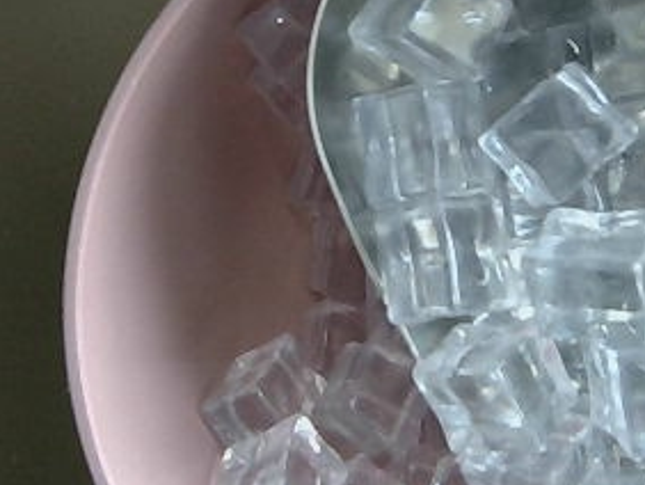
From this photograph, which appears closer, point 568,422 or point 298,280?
point 568,422

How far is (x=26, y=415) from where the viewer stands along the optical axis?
32.0 cm

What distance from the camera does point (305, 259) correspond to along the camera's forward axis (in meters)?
0.297

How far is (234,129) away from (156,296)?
0.151 feet

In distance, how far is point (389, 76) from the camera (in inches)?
8.48

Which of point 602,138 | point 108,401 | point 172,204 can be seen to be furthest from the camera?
point 172,204

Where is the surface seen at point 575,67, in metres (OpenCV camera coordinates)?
(0.050, -0.035, 0.205)

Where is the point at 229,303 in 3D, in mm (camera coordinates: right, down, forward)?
(-24, 16, 282)

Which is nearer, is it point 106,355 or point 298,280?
point 106,355

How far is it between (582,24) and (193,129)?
0.092 metres

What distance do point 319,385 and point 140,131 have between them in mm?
83

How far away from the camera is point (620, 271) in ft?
0.682

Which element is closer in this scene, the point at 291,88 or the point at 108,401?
the point at 108,401

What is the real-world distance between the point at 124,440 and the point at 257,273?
0.074 metres

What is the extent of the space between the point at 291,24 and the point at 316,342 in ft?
0.276

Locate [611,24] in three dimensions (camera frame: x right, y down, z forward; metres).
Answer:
(0.060, -0.045, 0.211)

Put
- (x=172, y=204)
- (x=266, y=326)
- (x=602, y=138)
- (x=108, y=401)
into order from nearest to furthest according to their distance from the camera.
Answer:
(x=602, y=138)
(x=108, y=401)
(x=172, y=204)
(x=266, y=326)

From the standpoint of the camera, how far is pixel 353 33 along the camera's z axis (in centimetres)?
21.2

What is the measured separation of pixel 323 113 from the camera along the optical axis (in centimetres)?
21.7

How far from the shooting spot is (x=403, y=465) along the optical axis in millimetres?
262

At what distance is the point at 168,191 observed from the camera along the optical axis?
9.62 inches

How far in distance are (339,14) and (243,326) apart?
0.348 feet

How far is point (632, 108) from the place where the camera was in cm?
20.9
